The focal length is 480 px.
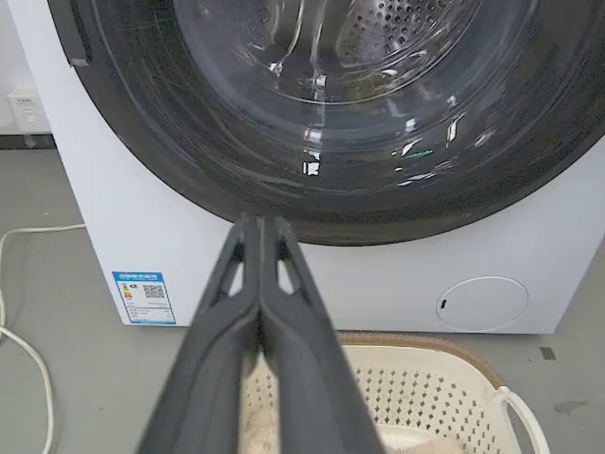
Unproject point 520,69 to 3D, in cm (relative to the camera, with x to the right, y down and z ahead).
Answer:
(18.6, -13.5, 41.6)

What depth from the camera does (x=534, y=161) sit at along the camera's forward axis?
446mm

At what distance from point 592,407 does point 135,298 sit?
0.616 m

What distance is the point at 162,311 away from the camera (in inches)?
26.57

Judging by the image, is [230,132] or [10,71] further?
[10,71]

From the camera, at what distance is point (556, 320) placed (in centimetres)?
66.8

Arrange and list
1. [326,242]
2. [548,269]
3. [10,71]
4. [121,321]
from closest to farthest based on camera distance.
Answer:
[326,242] → [548,269] → [121,321] → [10,71]

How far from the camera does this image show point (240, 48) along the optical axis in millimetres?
466

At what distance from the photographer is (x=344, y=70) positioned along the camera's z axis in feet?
1.591

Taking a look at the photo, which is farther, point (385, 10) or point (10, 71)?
point (10, 71)

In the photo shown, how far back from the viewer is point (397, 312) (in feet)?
2.176

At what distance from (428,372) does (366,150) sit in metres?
0.254

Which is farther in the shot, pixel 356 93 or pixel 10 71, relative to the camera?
pixel 10 71

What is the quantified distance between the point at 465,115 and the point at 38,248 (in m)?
0.789

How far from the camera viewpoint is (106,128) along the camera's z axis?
0.485 metres

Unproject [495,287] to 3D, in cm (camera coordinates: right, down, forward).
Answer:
(24.1, 7.6, 62.3)

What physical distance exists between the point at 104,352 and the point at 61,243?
29.2 cm

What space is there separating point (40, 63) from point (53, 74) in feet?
0.047

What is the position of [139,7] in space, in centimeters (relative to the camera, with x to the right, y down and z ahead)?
(-14.1, -19.1, 40.1)

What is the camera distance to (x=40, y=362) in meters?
0.687

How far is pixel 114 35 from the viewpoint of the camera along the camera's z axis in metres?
0.403

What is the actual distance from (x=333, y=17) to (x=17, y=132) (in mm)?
997

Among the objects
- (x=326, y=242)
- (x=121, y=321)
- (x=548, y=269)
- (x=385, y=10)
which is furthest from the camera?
(x=121, y=321)
